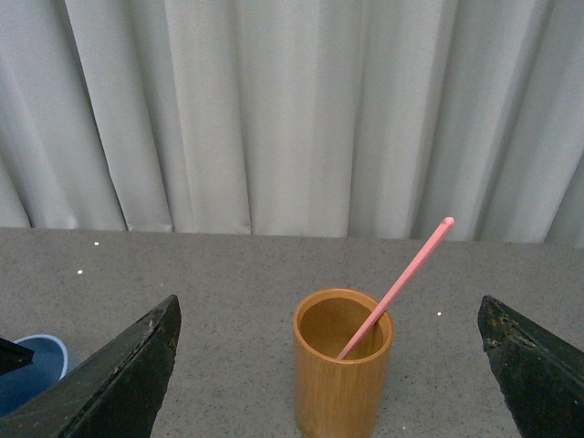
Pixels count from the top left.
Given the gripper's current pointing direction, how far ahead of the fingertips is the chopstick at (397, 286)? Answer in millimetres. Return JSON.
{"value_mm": 155}

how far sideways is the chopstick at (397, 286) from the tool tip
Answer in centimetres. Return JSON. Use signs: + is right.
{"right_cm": 7.7}

